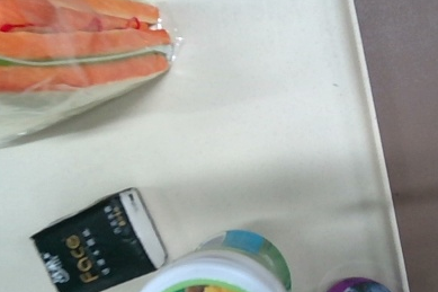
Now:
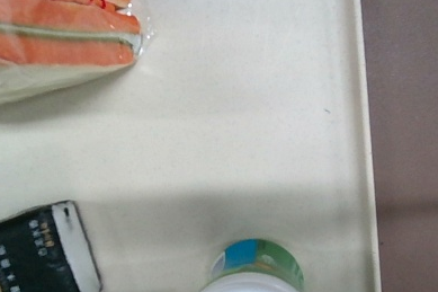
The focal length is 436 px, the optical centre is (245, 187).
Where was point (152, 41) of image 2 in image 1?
[181, 47]
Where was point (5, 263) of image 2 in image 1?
[90, 242]
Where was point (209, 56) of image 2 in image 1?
[230, 54]
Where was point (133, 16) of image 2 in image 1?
[163, 29]
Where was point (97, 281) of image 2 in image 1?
[162, 250]
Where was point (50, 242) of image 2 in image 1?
[122, 222]
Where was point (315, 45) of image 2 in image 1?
[318, 31]
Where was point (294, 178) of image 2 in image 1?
[313, 147]
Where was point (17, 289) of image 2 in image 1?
[102, 261]
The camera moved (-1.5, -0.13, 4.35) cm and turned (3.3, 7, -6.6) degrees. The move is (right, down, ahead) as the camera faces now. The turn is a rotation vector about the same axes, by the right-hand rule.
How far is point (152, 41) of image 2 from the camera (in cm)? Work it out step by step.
In image 1: (181, 47)
Lens distortion: small
With the camera's turn undone = (181, 47) rotated by (-3.3, -7, 6.6) degrees = (142, 62)
Shift in y = 62 - 41 = 21 px
Pixels from centre = 62 - 187 = -125 px
Depth = (focal length * move down - pixels from centre * move ahead) / shift = (436 * (-0.13) - (-125) * 4.35) / 21 = (-56.68 - (-543.75)) / 21 = 487.07 / 21 = 23.2 cm
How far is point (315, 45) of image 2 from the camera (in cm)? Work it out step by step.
In image 1: (318, 31)
Lens distortion: small
With the camera's turn undone = (318, 31) rotated by (-3.3, -7, 6.6) degrees = (279, 67)
Shift in x = 279 - 315 = -36 px
Pixels from centre = 279 - 245 = 34 px
Depth = (focal length * move right - pixels from centre * move ahead) / shift = (436 * (-1.5) - 34 * 4.35) / (-36) = (-654 - 147.9) / (-36) = -801.9 / (-36) = 22.3 cm
